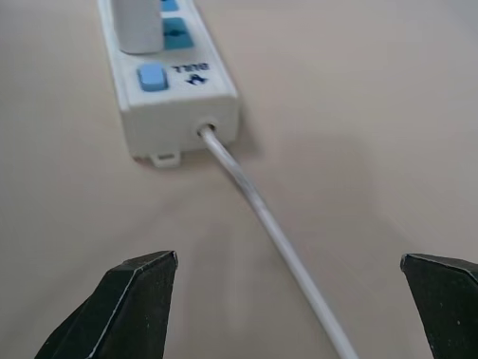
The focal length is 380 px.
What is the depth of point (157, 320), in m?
0.086
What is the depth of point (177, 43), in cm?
20.4
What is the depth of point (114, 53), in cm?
19.3
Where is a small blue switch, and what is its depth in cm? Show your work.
Position in the image: (153, 77)
Endpoints: (138, 79), (166, 75)
Size in pixels = √((166 - 138)² + (79 - 75)²) = 28 px
Real size ≈ 1.3 cm
Distance = focal length × real size / size in pixels = 380 × 1.3 / 28 = 17.6 cm
